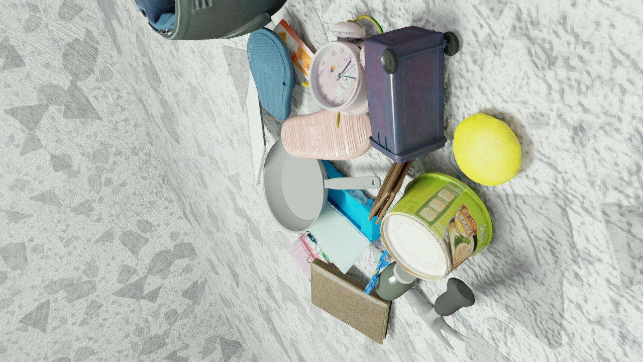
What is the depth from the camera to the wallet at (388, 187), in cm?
69.9
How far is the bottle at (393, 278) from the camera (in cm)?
87.9
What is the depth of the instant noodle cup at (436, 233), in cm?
66.7
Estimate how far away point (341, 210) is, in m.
0.930
